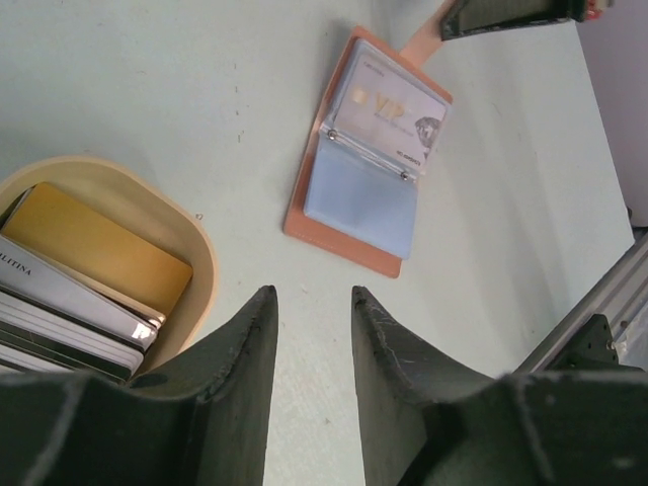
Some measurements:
Operator: Distance from camera to the point at 309,259: does it exceed 20 cm?
Robot: Yep.
Operator: Of the point at 316,219 and the point at 391,377, which sits deeper in the scene?
Robot: The point at 316,219.
Operator: What's the distance between the point at 226,306 and the point at 391,377?
Robot: 20.2 cm.
Operator: Tell me the distance from the viewpoint to the point at 308,188.
Robot: 29.9 cm.
